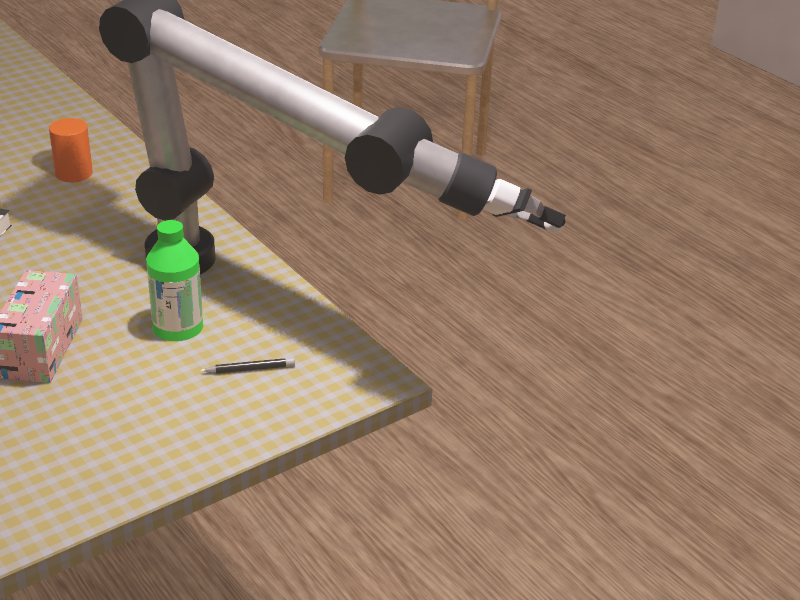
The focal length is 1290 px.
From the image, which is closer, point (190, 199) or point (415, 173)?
point (415, 173)

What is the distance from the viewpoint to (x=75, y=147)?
1.869 meters

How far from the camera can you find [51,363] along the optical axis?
1.510 meters

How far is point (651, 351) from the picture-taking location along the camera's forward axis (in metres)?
3.094

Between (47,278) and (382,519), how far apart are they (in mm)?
1198

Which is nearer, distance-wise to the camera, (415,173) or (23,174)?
(415,173)

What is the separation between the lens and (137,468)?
1.398 meters

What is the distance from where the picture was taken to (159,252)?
153.3 centimetres

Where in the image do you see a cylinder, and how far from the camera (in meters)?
(71, 150), 1.869 meters

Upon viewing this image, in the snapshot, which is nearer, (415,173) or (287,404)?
(415,173)

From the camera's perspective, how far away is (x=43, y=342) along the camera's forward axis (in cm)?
147.9

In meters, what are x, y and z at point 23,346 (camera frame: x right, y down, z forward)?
(-0.432, 0.053, 1.485)

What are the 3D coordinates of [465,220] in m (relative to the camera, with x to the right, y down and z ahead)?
(0.180, -0.219, 3.564)

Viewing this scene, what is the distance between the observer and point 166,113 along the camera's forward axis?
1.591 metres

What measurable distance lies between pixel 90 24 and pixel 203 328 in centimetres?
325.4

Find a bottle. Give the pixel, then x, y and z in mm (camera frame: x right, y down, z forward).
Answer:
[174, 285], at (-268, -17, 1542)

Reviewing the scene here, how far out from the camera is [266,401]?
149.9cm

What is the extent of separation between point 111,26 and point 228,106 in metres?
2.585

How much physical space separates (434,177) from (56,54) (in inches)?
129.33
